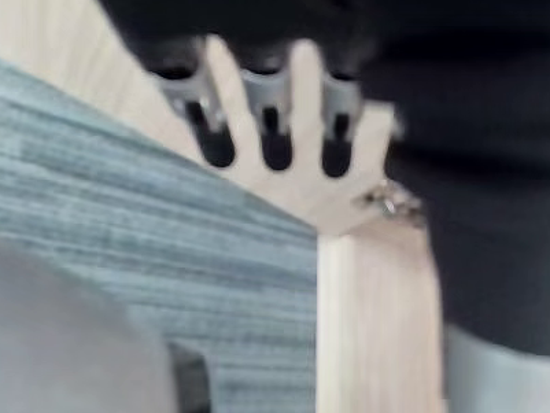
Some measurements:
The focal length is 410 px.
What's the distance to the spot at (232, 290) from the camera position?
That's 20.7 inches.

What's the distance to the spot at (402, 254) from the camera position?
That's 23.3 inches.

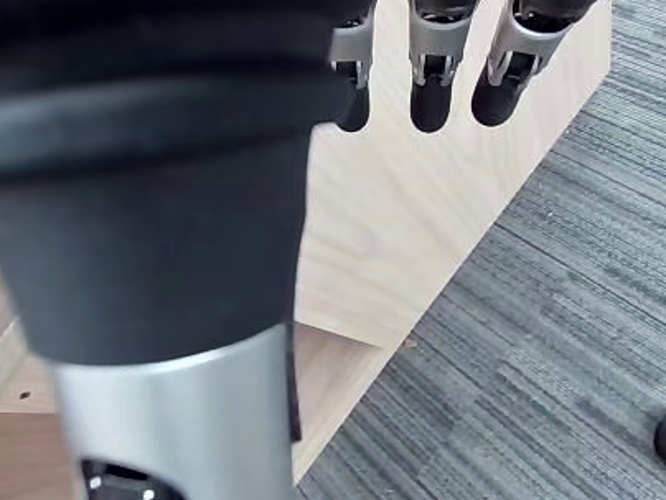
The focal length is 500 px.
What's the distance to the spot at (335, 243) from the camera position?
That's 15.8 inches.

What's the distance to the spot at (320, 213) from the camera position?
That's 14.3 inches.

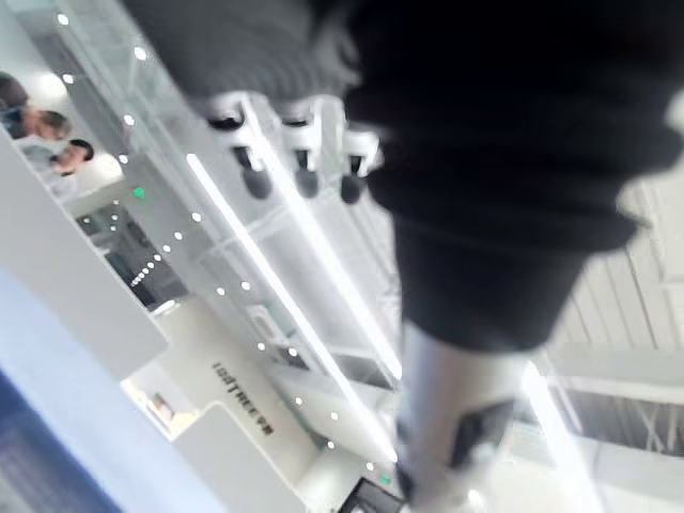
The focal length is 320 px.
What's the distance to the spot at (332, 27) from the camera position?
That's 1.9 inches.

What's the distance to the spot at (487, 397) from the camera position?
That's 2.5 inches.

